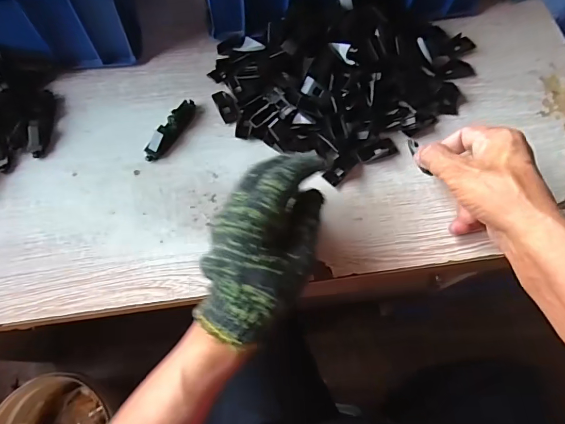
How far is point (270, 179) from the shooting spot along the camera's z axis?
298 mm

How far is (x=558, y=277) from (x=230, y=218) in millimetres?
236

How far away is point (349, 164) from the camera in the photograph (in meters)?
0.409

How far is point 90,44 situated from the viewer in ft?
1.343

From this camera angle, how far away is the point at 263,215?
0.932 ft

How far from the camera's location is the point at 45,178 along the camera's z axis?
1.273ft

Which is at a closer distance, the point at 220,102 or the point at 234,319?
the point at 234,319

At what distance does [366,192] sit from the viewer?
0.402 metres

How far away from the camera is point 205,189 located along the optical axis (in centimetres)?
39.4

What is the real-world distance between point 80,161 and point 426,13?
1.438 feet

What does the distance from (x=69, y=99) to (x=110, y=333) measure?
1.036 meters

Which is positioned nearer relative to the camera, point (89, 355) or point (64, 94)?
point (64, 94)

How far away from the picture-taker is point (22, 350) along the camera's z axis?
1.003 m

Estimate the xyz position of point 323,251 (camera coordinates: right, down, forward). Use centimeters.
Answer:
(3.8, 3.8, 37.2)

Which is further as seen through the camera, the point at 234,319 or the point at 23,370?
the point at 23,370

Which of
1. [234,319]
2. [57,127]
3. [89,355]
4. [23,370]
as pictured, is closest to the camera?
[234,319]

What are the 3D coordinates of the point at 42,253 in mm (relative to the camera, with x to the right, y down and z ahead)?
(-236, 40, 360)

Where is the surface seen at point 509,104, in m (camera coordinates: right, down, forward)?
(0.246, -0.117, 0.445)

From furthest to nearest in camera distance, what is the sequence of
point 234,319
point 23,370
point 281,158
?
point 23,370 → point 281,158 → point 234,319

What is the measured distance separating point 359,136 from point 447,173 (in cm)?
10.3

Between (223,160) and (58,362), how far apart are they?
40.58 inches

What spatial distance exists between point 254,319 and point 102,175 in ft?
0.759

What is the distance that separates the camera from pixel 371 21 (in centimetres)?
43.3
